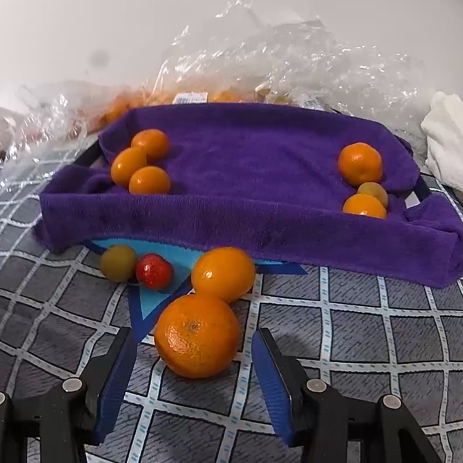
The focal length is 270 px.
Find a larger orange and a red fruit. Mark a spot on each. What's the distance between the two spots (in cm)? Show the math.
Larger orange: pixel (197, 331), depth ≈ 11.4 cm
Red fruit: pixel (153, 270), depth ≈ 15.4 cm
Gap in the image plane ≈ 3.6 cm
Depth gap = 15.4 − 11.4 = 4.0 cm
Straight-line distance = √(gap in the image plane² + depth gap²) = √(3.6² + 4.0²) = 5.4 cm
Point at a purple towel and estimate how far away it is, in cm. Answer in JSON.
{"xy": [257, 182], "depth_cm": 22.0}
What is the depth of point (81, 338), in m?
0.143
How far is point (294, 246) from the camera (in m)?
0.157
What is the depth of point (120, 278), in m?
0.163
